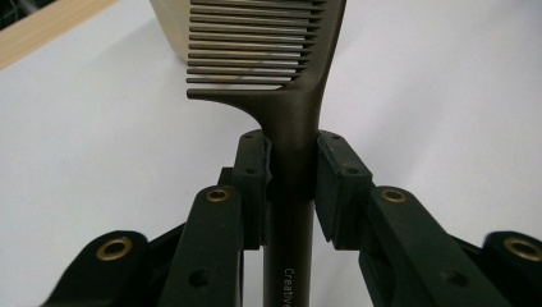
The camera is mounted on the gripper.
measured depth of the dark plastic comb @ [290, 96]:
9cm
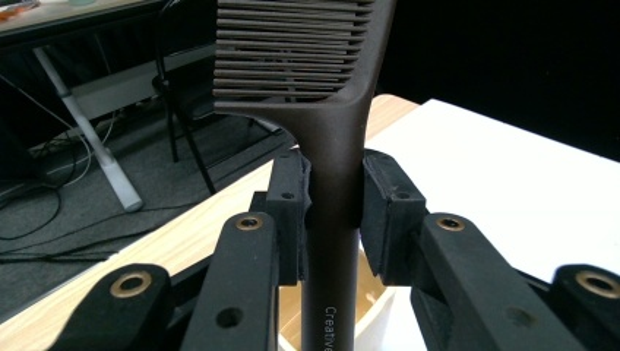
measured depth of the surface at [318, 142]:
10cm
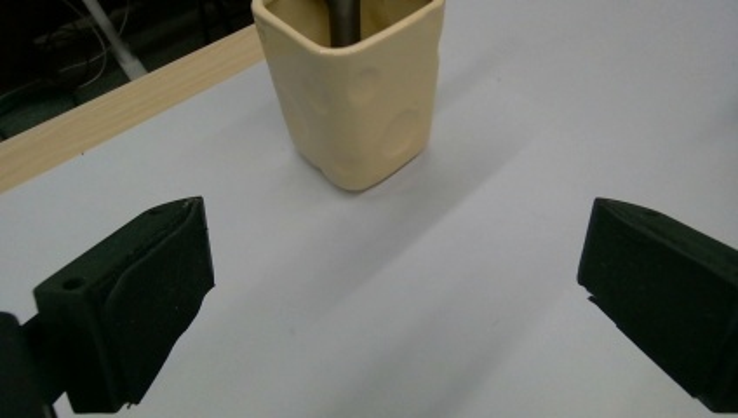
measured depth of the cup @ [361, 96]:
19cm
